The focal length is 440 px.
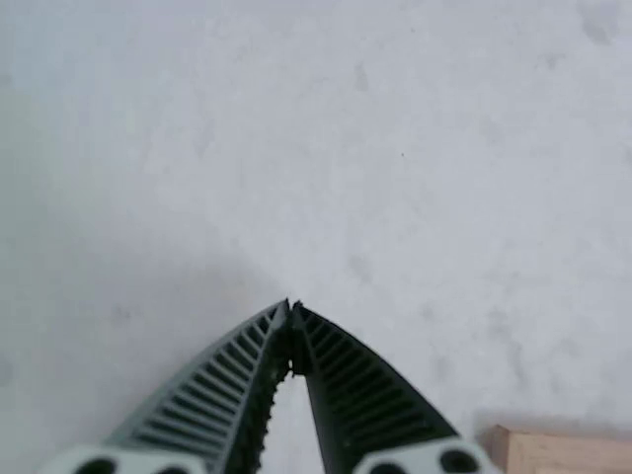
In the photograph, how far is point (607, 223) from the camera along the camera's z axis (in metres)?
0.162

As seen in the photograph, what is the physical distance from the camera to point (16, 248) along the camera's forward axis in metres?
0.136

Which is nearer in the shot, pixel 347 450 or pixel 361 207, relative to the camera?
pixel 347 450

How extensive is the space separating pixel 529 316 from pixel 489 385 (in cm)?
2.8

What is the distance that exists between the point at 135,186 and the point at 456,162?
4.30 inches

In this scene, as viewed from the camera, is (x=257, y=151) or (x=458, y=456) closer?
(x=458, y=456)

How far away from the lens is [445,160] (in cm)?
15.8

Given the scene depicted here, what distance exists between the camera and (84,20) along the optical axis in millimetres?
150

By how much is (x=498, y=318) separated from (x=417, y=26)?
10.9 cm

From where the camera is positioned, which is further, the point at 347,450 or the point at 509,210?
the point at 509,210

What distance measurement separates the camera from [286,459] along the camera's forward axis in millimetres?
136

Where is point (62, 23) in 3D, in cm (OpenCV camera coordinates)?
(-8.5, -7.2, 14.9)

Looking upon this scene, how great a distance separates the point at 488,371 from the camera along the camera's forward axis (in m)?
0.148

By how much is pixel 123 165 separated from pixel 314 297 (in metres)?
0.075

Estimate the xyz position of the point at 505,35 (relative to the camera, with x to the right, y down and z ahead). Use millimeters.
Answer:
(71, -77, 169)

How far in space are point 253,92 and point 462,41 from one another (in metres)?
0.080

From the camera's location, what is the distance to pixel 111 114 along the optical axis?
0.480 feet

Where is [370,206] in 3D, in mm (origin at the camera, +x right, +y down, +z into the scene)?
(19, -11, 152)

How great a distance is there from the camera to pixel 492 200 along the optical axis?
0.517ft

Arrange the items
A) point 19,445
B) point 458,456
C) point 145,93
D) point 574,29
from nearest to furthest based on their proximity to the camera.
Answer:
point 458,456
point 19,445
point 145,93
point 574,29

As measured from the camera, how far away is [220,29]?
155 millimetres

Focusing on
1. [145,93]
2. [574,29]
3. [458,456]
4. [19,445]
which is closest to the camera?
[458,456]

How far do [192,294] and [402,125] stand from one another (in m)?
0.092
